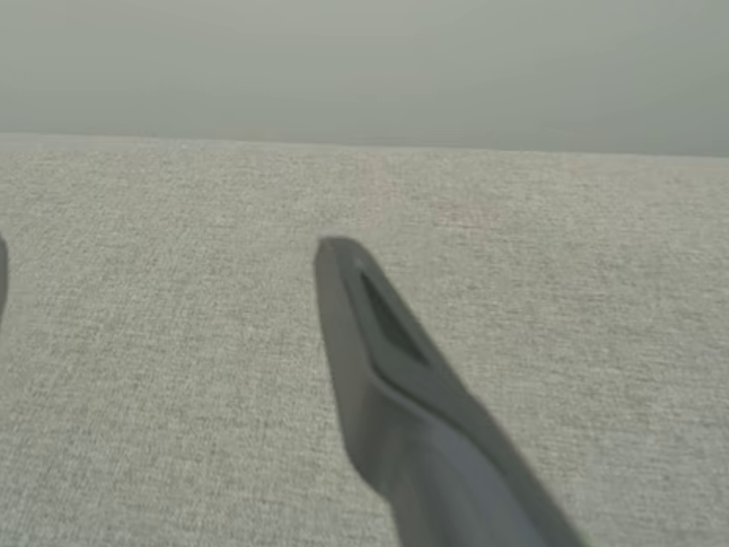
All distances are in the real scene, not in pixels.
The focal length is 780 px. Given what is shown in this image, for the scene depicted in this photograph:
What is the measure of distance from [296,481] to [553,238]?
153mm

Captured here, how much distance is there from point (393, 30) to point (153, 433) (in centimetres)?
40.4

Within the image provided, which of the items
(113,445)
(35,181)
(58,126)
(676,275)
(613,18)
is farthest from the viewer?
(58,126)

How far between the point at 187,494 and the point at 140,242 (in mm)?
118

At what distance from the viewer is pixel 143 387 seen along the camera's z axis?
9.04 inches

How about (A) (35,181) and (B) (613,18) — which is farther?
(B) (613,18)

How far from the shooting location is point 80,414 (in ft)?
0.718

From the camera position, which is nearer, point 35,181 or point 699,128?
point 35,181

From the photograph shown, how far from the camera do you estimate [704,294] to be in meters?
0.292

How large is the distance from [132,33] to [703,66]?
1.261 feet

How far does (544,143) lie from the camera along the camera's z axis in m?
0.596

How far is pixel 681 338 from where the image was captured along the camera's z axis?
10.65 inches

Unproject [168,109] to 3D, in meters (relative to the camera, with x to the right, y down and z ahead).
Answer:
(-0.153, -0.131, 0.602)

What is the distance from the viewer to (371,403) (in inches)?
3.50

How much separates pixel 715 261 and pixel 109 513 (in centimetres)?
22.3

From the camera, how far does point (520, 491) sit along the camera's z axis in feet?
0.256

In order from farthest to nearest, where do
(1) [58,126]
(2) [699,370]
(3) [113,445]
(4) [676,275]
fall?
(1) [58,126]
(4) [676,275]
(2) [699,370]
(3) [113,445]

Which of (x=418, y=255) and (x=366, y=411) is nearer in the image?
(x=366, y=411)

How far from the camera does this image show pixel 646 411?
9.63 inches

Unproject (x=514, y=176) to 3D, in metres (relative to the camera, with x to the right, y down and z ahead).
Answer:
(0.062, -0.043, 0.364)

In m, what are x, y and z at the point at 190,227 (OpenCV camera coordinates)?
(-0.067, -0.018, 0.303)

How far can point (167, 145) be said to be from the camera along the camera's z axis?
0.378 metres

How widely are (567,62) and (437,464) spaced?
0.517 metres
